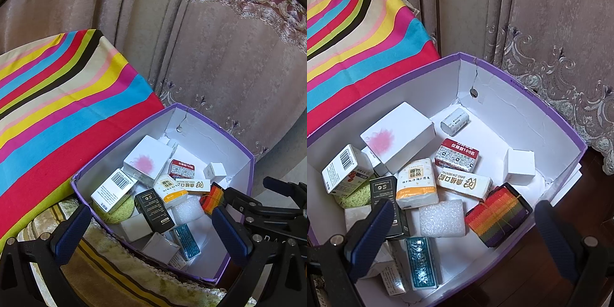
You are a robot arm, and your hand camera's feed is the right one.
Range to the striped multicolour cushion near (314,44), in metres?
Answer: around 0.365 m
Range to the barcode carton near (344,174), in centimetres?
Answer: around 22.1 cm
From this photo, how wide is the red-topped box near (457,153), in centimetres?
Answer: around 4.1 cm
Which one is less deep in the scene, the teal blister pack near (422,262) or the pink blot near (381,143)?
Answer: the teal blister pack
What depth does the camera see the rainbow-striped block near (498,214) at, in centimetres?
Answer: around 23.9 cm
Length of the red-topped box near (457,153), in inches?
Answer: around 2.4 in
